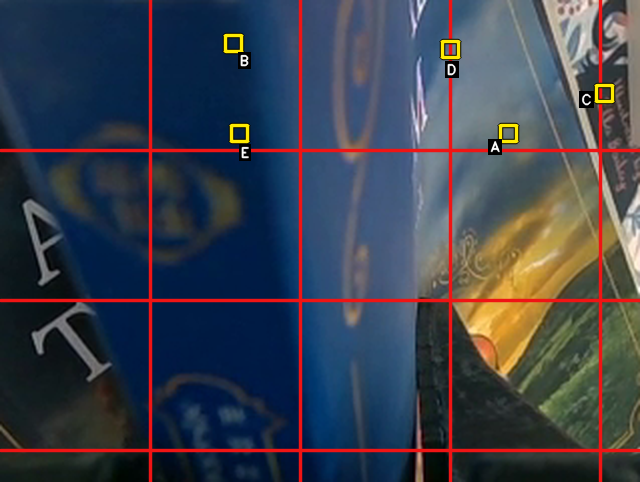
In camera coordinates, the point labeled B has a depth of 3.7 cm.
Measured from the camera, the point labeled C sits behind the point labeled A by 11.9 cm.
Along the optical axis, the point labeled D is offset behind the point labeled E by 10.0 cm.
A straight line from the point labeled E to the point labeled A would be 12.3 cm long.
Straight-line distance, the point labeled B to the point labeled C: 26.2 cm.
